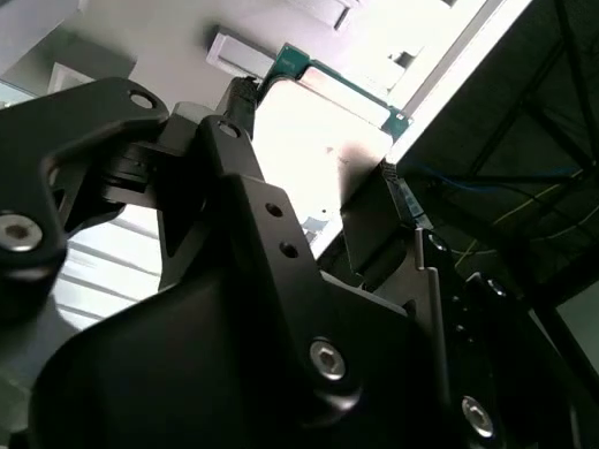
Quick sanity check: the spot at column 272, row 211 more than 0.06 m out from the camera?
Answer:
yes
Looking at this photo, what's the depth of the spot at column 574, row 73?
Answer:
0.968 m
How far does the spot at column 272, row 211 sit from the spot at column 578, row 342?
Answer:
1.334 m
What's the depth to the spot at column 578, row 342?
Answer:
1.181 m
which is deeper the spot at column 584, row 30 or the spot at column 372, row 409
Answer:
the spot at column 584, row 30
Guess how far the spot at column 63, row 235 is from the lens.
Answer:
0.065 m
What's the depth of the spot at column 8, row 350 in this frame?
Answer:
0.059 m
